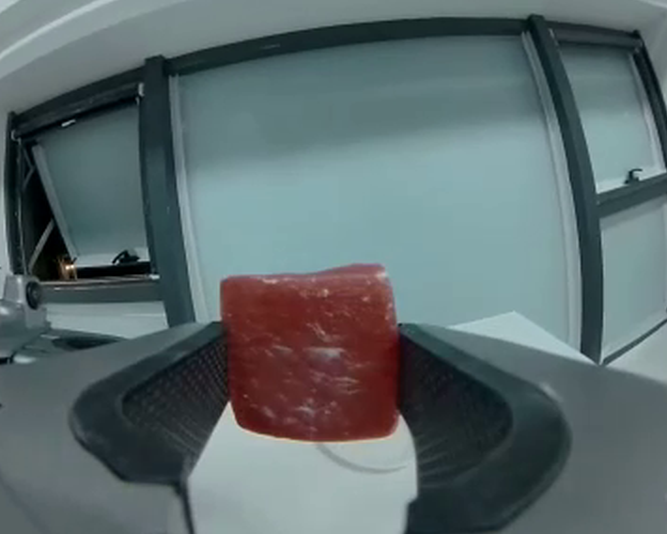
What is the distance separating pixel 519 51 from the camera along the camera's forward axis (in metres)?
0.91

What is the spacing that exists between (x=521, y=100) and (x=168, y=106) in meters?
1.47

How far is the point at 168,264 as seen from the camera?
929 millimetres

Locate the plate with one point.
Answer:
(354, 465)

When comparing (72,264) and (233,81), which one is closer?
(233,81)

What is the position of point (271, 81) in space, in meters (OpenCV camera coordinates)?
(-0.231, -0.691, 0.899)

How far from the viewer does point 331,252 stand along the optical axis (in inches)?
41.50

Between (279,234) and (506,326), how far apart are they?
2.510 feet

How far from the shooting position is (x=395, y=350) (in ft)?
0.33

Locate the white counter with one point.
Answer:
(299, 518)

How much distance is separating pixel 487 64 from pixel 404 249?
85.6 centimetres

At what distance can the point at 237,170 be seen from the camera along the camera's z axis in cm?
96.9

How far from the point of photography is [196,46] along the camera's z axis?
0.76 meters

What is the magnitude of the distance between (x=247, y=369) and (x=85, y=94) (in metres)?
1.41

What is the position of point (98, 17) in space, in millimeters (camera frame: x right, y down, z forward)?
(-779, -766, 508)

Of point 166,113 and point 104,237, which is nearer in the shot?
point 166,113

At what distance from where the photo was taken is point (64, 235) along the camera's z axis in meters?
1.15

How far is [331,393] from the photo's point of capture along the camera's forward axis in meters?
0.10
